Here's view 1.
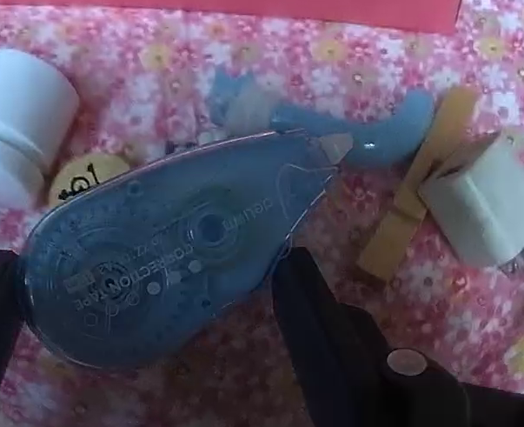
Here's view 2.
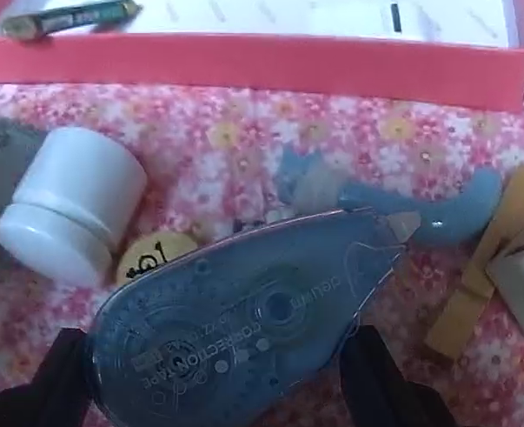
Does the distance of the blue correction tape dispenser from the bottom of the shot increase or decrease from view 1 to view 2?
decrease
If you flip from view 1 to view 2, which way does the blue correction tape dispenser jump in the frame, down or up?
down
